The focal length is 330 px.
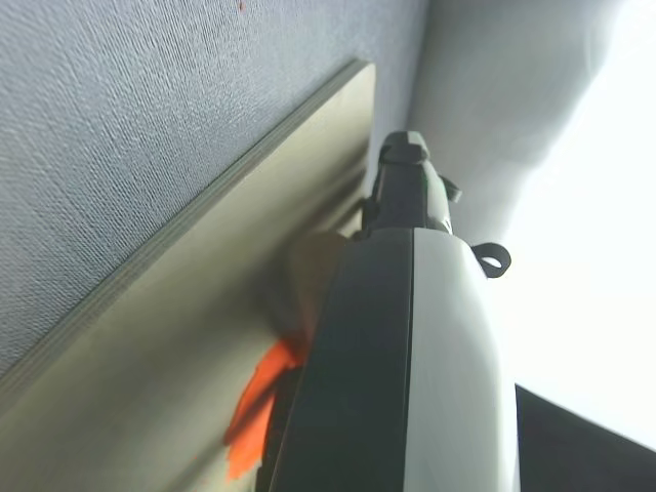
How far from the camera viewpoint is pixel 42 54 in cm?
4.6

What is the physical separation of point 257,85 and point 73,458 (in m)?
0.102

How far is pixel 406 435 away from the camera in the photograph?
5.0cm

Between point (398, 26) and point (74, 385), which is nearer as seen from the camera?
point (74, 385)

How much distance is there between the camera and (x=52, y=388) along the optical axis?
62 millimetres

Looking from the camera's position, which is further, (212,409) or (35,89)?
(212,409)

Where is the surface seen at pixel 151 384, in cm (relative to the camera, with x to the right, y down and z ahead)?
(-5.5, 3.4, 8.8)

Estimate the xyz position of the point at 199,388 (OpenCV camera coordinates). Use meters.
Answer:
(-0.052, 0.044, 0.111)

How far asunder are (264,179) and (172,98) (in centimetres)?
3.5

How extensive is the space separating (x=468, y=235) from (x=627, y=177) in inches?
4.90

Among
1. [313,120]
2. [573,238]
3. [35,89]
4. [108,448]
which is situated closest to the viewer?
[35,89]

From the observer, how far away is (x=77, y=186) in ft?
0.190

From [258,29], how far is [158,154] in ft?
0.133

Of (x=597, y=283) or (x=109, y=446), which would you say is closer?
(x=109, y=446)

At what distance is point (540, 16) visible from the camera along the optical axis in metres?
0.172

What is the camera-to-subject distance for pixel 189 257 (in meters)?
0.083

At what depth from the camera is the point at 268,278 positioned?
12.5 centimetres

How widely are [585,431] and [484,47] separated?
1.711 ft

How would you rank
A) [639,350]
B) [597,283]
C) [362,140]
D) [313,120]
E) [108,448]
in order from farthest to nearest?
[639,350], [597,283], [362,140], [313,120], [108,448]

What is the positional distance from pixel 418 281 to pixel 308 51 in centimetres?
8.3

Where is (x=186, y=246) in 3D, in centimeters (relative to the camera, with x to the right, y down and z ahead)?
(-4.1, -0.3, 8.1)

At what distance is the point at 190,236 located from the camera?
0.265 feet

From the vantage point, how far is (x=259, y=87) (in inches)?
3.57
